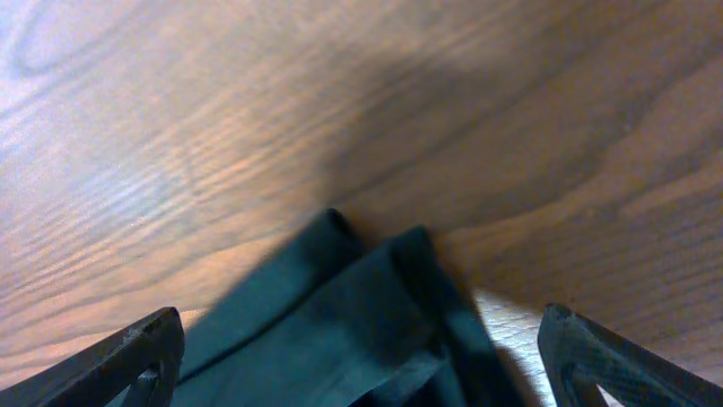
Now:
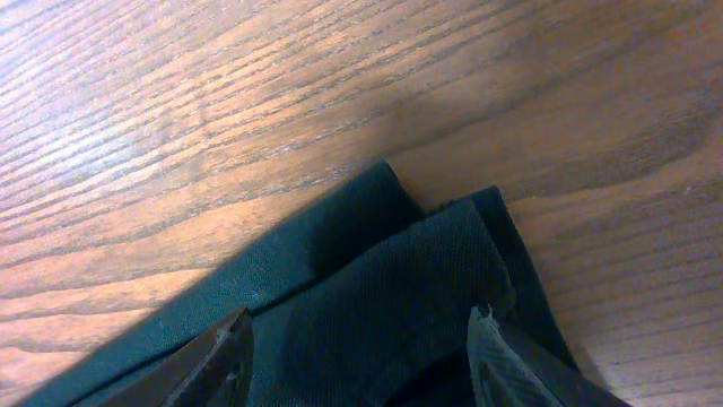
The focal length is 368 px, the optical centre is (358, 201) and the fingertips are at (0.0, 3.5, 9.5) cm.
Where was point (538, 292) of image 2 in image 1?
[466, 315]
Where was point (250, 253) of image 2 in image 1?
[233, 295]
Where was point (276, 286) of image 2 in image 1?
[252, 323]
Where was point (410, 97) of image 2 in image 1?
[352, 149]
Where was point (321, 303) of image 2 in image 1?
[282, 337]
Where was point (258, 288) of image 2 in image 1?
[242, 324]
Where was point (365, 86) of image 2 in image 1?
[316, 142]
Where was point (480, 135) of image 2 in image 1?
[414, 176]
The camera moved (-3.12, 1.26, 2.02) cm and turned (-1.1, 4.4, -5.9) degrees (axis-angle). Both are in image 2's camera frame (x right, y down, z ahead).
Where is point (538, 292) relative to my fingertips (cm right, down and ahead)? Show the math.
Match in image 1: (466, 315)
Lens distortion: small
Without the rotation = (466, 315) rotated by (1.1, -4.4, 5.9) degrees = (424, 314)
Shift in x = 424 − 538 = -114 px
Pixels from centre = 424 − 358 = 66 px
Depth = (focal length × move right − pixels from centre × move ahead) ÷ shift = (368 × (-3.12) − 66 × 2.02) ÷ (-114) = (-1148.16 − 133.32) ÷ (-114) = -1281.48 ÷ (-114) = 11.2 cm
Right of the camera = (x − centre x) × depth ÷ focal length = (538 − 358) × 11.2 ÷ 368 = 5.5 cm
Down from the camera = (y − centre y) × depth ÷ focal length = (292 − 201) × 11.2 ÷ 368 = 2.8 cm
From the fingertips = (right, down, depth) − fingertips = (5.5, 2.8, 11.2) − (0.0, 3.5, 9.5) = (5.5, -0.7, 1.7) cm
Is that point where the fingertips would close? no
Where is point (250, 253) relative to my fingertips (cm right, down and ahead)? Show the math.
Match in image 1: (233, 295)
Lens distortion: small
Without the rotation = (233, 295) rotated by (1.1, -4.4, 5.9) degrees = (192, 275)
Shift in x = 192 − 250 = -58 px
Pixels from centre = 192 − 358 = -166 px
Depth = (focal length × move right − pixels from centre × move ahead) ÷ shift = (368 × (-3.12) − (-166) × 2.02) ÷ (-58) = (-1148.16 − (-335.32)) ÷ (-58) = -812.84 ÷ (-58) = 14.0 cm
Right of the camera = (x − centre x) × depth ÷ focal length = (250 − 358) × 14.0 ÷ 368 = -4.1 cm
Down from the camera = (y − centre y) × depth ÷ focal length = (253 − 201) × 14.0 ÷ 368 = 2.0 cm
From the fingertips = (right, down, depth) − fingertips = (-4.1, 2.0, 14.0) − (0.0, 3.5, 9.5) = (-4.1, -1.5, 4.5) cm
Is that point where the fingertips would close? no
